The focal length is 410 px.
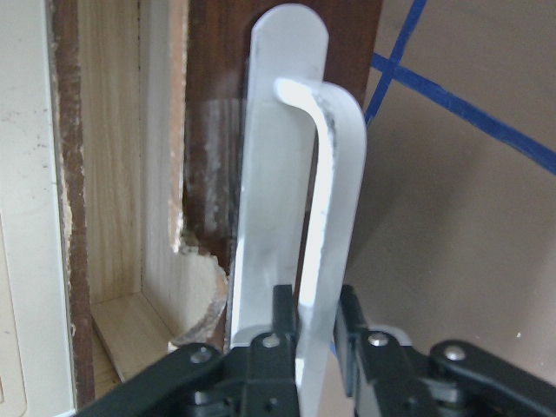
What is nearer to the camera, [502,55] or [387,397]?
[387,397]

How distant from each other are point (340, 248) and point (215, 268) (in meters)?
0.05

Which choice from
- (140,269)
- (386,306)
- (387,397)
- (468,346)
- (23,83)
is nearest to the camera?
(387,397)

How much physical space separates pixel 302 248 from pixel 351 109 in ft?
0.20

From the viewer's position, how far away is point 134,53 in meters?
0.31

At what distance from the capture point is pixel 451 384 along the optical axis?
0.328ft

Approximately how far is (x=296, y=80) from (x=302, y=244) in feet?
0.20

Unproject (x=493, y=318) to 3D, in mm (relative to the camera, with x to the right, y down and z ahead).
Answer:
(130, 70, 253)

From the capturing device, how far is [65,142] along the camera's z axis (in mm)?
204

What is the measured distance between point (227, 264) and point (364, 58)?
8.6 cm

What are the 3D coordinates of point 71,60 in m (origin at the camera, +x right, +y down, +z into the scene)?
(-0.101, -0.070, 0.192)

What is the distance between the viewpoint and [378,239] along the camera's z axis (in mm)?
316

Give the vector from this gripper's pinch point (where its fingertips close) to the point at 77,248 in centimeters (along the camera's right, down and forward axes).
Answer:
(-12.9, -1.5, 7.1)

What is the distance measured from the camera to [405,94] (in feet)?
0.92

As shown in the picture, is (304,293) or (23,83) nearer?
(304,293)

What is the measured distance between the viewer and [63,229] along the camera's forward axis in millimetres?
224

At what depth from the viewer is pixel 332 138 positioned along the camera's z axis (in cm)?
10.8

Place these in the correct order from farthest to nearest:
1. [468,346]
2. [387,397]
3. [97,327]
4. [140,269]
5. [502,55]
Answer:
[140,269], [97,327], [502,55], [468,346], [387,397]

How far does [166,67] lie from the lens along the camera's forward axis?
11.35 inches

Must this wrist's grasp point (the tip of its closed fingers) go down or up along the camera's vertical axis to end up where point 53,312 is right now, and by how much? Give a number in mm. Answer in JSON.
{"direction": "down", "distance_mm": 25}

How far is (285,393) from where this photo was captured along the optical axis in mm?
82

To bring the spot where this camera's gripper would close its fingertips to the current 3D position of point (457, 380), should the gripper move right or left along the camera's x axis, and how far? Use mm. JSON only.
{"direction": "right", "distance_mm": 31}

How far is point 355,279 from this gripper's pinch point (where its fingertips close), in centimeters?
19.0

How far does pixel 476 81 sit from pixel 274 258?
0.578 ft

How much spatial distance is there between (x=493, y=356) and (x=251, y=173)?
0.275 feet

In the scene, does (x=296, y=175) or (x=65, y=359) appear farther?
(x=65, y=359)

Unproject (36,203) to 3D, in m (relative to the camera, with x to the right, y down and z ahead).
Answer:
(-0.131, -0.002, 0.215)
